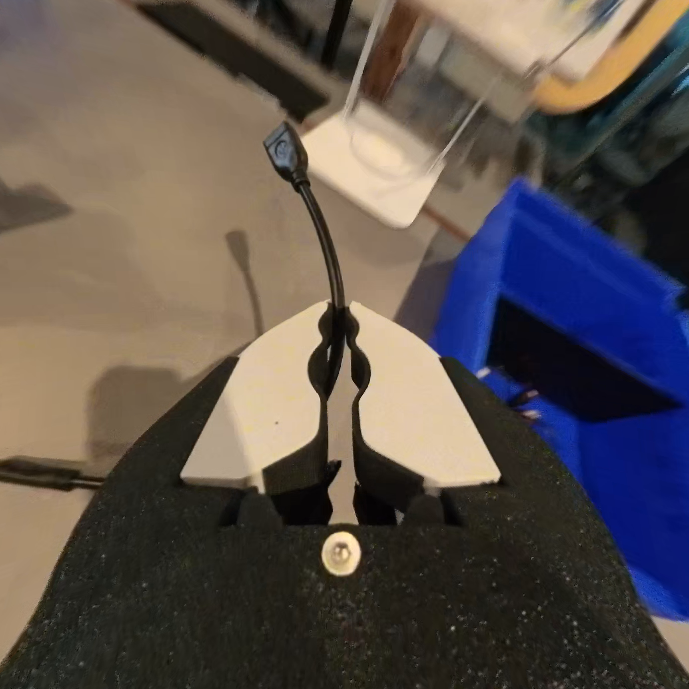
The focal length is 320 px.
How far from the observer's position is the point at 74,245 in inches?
8.81

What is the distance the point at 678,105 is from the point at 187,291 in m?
3.976

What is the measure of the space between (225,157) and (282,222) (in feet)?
0.316

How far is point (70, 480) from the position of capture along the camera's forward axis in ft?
0.554

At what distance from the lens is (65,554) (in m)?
0.053

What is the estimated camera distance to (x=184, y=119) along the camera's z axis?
12.78 inches

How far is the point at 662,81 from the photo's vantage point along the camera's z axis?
8.462 ft

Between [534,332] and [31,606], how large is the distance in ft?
1.128

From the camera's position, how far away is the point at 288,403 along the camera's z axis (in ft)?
0.261

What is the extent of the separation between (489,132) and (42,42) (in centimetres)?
323.6

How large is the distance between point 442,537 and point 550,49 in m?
0.424

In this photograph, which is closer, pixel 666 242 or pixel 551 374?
pixel 551 374

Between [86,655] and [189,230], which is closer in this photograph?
[86,655]

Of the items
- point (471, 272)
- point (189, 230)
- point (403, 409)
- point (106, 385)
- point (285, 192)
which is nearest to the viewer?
point (403, 409)

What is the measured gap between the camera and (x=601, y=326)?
1.244ft

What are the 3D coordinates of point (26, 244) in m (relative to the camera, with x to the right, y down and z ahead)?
(-0.214, -0.067, 0.212)

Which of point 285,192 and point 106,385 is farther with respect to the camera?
point 285,192

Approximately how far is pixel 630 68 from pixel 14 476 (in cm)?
54.4

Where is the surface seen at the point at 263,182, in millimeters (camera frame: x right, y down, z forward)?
(-84, -168, 326)

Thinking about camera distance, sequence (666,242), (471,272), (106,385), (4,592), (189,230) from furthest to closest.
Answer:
1. (666,242)
2. (471,272)
3. (189,230)
4. (106,385)
5. (4,592)

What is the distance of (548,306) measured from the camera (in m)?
0.396

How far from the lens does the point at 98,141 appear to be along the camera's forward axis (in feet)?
0.890

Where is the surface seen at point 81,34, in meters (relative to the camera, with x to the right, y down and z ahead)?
(-0.276, -0.326, 0.324)
